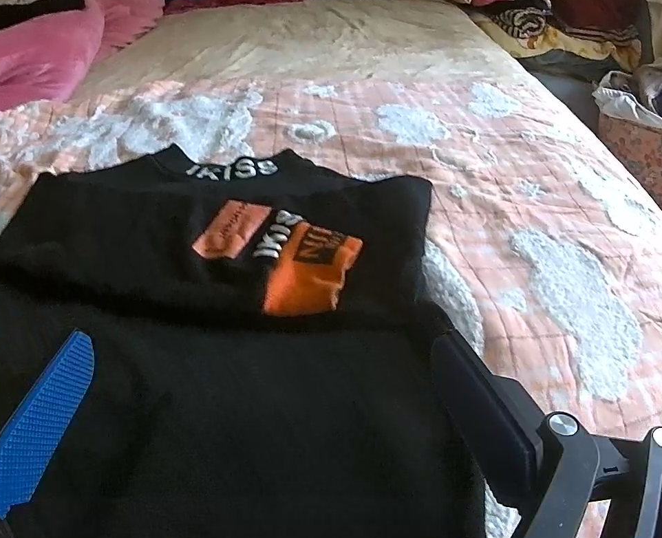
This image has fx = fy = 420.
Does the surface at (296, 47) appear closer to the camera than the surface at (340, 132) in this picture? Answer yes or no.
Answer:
No.
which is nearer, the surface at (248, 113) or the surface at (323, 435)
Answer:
The surface at (323, 435).
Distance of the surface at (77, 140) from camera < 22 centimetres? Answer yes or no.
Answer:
No.
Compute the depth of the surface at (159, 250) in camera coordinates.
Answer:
30.7 centimetres.
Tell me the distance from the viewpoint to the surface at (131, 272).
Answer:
28.5 centimetres.
